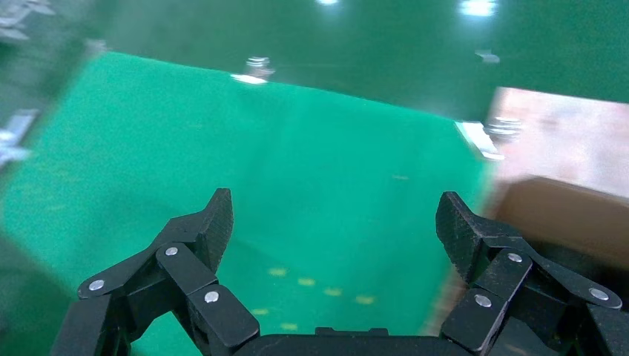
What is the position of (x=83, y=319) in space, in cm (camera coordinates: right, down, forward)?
(-5.4, 3.2, 7.5)

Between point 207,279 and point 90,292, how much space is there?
3.0 cm

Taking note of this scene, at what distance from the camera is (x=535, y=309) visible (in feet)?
0.31

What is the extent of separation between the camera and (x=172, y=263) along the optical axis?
0.09 metres

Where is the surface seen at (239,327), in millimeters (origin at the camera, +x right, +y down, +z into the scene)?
(-17, 33, 72)

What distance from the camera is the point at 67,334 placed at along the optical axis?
2.79 inches

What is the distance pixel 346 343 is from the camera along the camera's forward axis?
6.9 cm

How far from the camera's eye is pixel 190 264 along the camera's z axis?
9.4 centimetres

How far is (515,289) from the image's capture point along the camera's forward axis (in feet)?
0.28

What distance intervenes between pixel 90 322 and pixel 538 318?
0.389 feet

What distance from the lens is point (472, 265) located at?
119 millimetres

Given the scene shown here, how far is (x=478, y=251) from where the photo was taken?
0.376ft

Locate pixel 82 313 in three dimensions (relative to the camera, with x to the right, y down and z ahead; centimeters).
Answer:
(-5.6, 3.1, 7.6)

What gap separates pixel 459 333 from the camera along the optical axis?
71 mm
